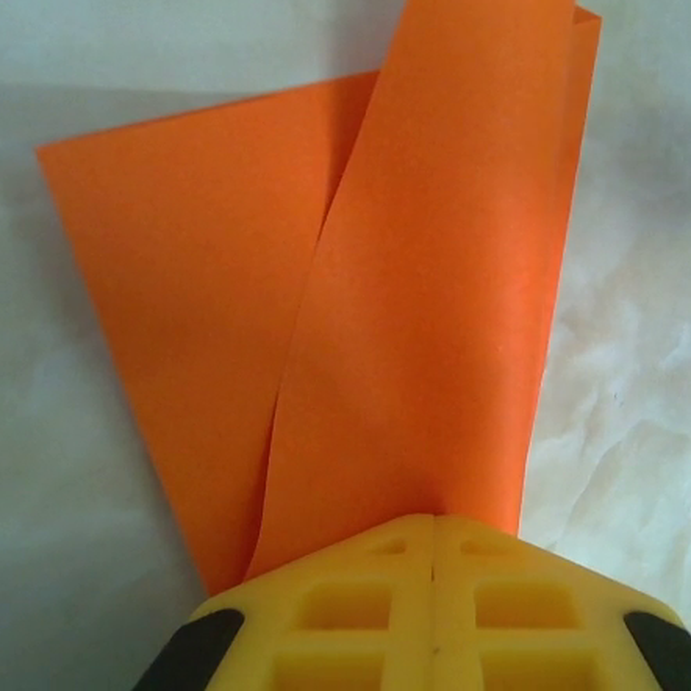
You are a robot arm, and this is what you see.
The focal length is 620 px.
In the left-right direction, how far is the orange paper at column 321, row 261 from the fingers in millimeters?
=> 14mm to the left
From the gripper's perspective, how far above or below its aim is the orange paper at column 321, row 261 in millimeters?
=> 46mm up
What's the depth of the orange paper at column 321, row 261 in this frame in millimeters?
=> 74mm
